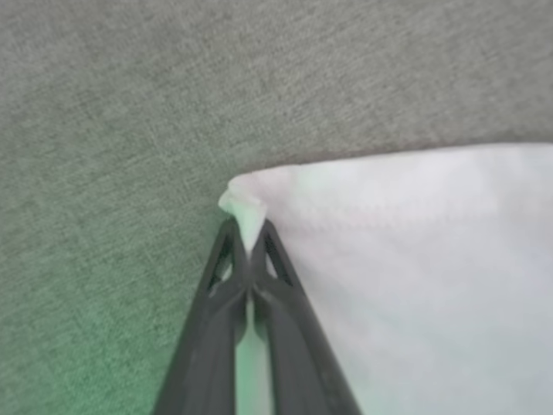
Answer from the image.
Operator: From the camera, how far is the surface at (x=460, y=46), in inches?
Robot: 4.6 inches
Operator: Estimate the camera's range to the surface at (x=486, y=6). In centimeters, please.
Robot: 11.7 centimeters
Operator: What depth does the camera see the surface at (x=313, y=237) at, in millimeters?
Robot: 110 millimeters
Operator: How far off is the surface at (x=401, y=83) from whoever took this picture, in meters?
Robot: 0.114 meters
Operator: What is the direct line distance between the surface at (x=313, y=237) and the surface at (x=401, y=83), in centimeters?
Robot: 5.4 centimeters
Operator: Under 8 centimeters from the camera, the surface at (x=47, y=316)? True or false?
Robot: False
